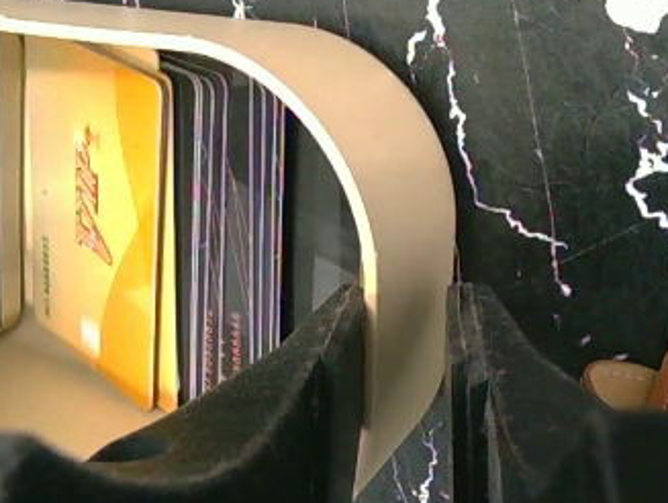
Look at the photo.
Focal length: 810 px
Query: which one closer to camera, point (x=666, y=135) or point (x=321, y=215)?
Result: Point (x=666, y=135).
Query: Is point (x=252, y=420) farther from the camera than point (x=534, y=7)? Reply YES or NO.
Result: NO.
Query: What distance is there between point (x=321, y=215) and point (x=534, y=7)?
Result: 6.4 cm.
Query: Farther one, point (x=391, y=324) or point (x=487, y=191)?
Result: Point (x=487, y=191).
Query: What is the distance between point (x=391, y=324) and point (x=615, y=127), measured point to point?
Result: 5.6 cm.
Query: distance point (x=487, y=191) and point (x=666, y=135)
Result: 3.9 cm.
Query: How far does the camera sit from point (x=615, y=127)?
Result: 14.5 cm.
